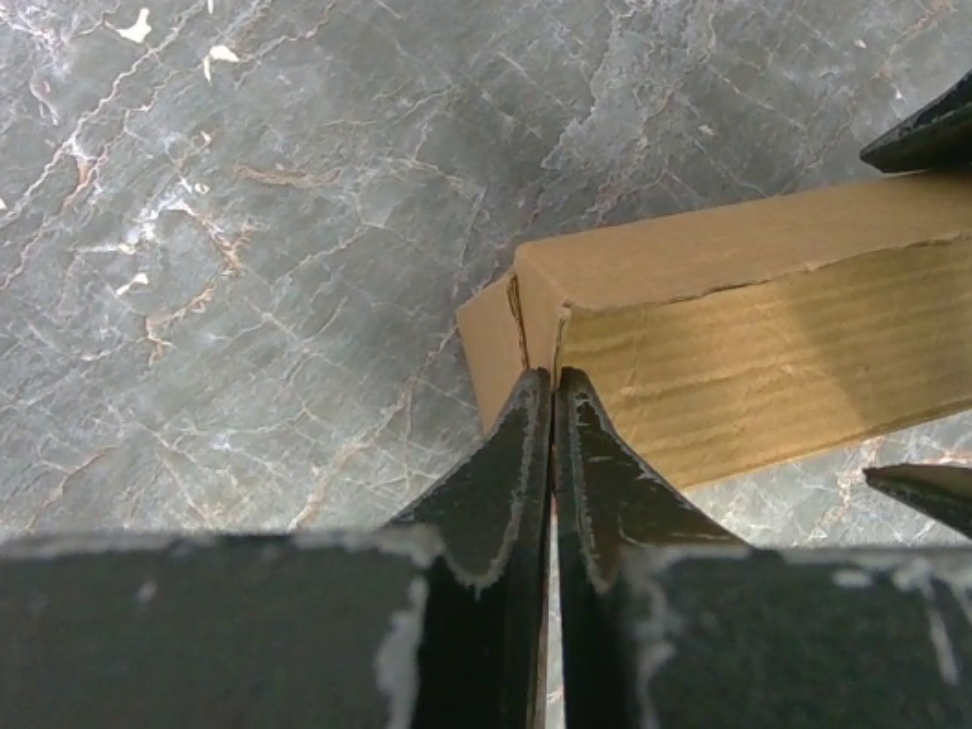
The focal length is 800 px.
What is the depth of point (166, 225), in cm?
23.3
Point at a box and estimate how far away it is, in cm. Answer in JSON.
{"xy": [783, 324], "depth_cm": 17.0}
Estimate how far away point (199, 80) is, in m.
0.240
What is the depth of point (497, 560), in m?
0.067
